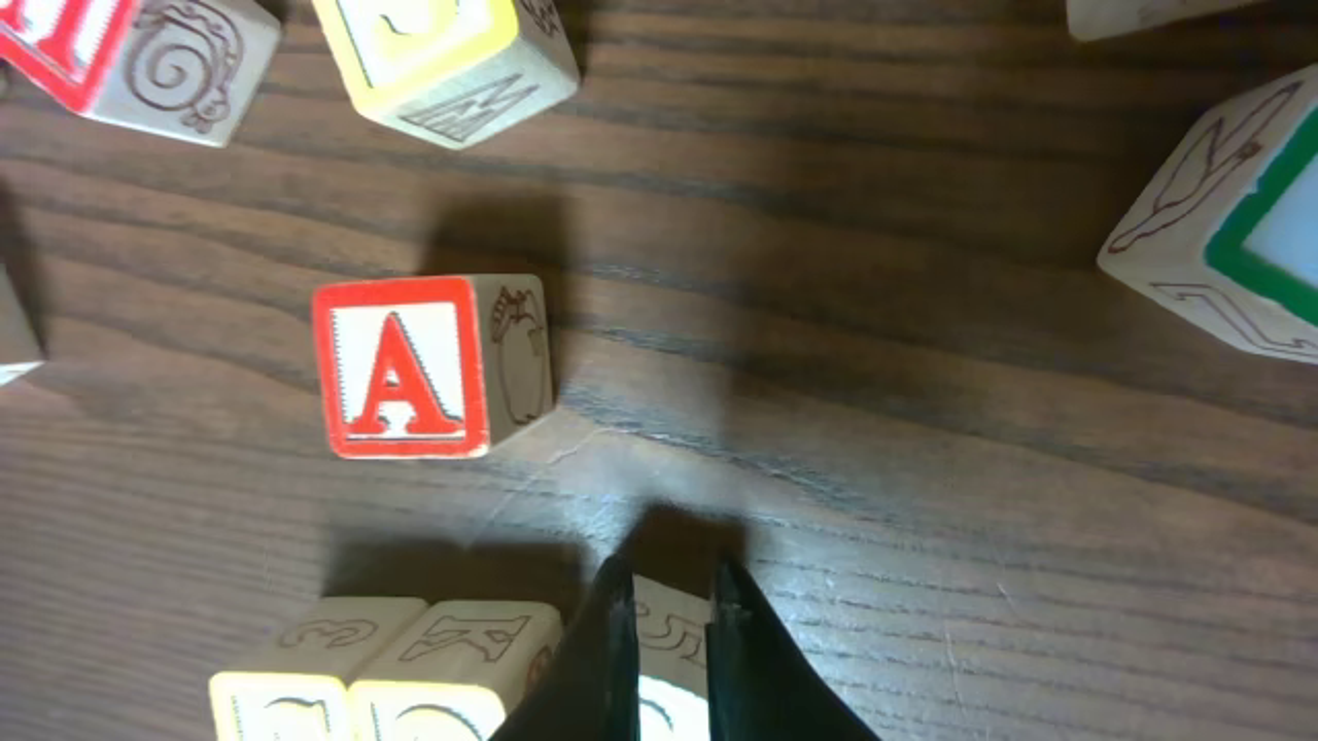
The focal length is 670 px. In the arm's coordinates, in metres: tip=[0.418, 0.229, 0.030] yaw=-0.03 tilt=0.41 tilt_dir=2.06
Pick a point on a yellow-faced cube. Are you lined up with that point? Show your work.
Yellow-faced cube: at (281, 690)
Where the gripper would land: (693, 529)
Offset right in the picture ~ -0.072 m
Offset up in the picture ~ -0.027 m
Picture right, in the arm's axes = (cos(yaw), sin(yaw)) = (cos(-0.03), sin(-0.03)) = (1.000, -0.030)
Picture up, in the arm's axes = (-sin(yaw), cos(yaw)) = (0.030, 1.000)
Move = offset right * picture right + offset up * picture up = -0.072 * (1.000, -0.030) + (-0.027) * (0.030, 1.000) = (-0.073, -0.025) m
Goal = tip + move = (0.418, 0.229) + (-0.073, -0.025) = (0.345, 0.204) m
Length of the move = sqrt((-0.073)**2 + (-0.025)**2) = 0.077 m
Lined up (within 0.02 m)? 0.077 >= 0.02, so no
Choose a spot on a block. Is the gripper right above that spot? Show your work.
Block: at (433, 342)
Where the gripper would land: (693, 529)
Offset right in the picture ~ -0.037 m
Offset up in the picture ~ 0.038 m
Picture right, in the arm's axes = (cos(yaw), sin(yaw)) = (cos(-0.03), sin(-0.03)) = (1.000, -0.030)
Picture up, in the arm's axes = (-sin(yaw), cos(yaw)) = (0.030, 1.000)
Move = offset right * picture right + offset up * picture up = -0.037 * (1.000, -0.030) + 0.038 * (0.030, 1.000) = (-0.036, 0.039) m
Goal = tip + move = (0.418, 0.229) + (-0.036, 0.039) = (0.382, 0.268) m
Length of the move = sqrt((-0.036)**2 + 0.039**2) = 0.053 m
Lined up (within 0.02 m)? 0.053 >= 0.02, so no
